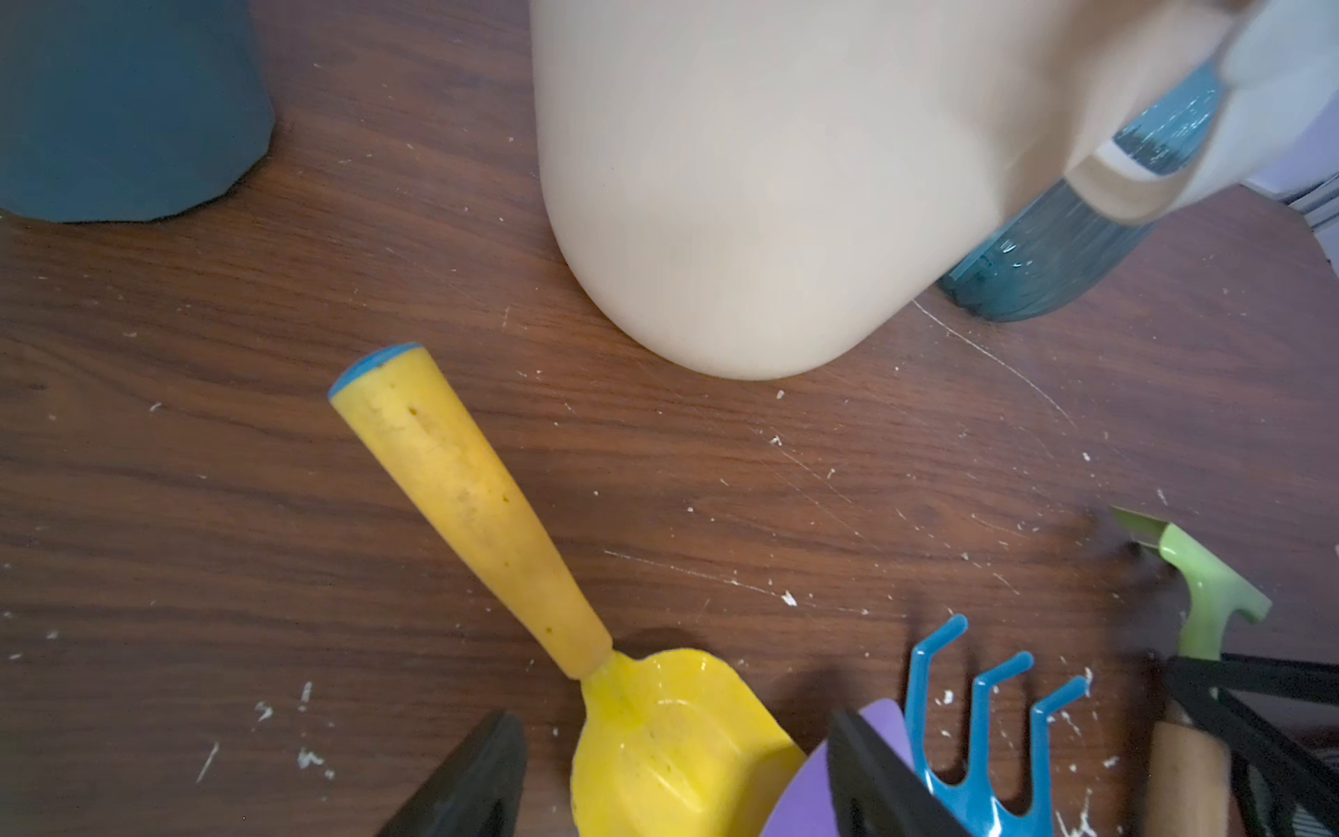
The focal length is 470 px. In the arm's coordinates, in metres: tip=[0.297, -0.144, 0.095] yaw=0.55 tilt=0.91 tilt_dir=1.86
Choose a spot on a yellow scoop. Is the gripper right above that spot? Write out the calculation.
Yellow scoop: pixel (673, 746)
Spot straight below the gripper: (607, 698)
Offset right in the image ≈ 0.023 m
Offset up in the image ≈ -0.014 m
Image right, in the arm's axes = (cos(yaw), sin(yaw)) = (cos(0.55), sin(0.55)) = (0.853, 0.523)
Image up, in the arm's axes = (-sin(yaw), cos(yaw)) = (-0.523, 0.853)
Move = offset right × image right + offset up × image up = 0.023 × (0.853, 0.523) + (-0.014) × (-0.523, 0.853) = (0.027, 0.000) m
Target = tip + move = (0.297, -0.144) + (0.027, 0.000) = (0.324, -0.144) m
Length of the move = √(0.027² + 0.000²) = 0.027 m
Lined up (within 0.02 m)? 0.027 ≥ 0.02, so no
